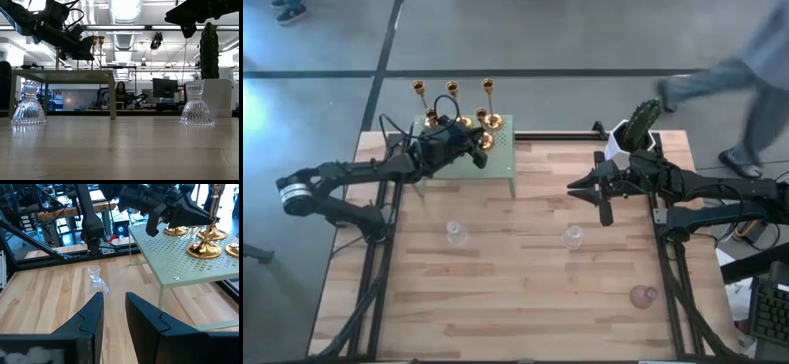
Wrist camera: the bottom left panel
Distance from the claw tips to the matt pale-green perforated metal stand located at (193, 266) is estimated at 27.4 centimetres.
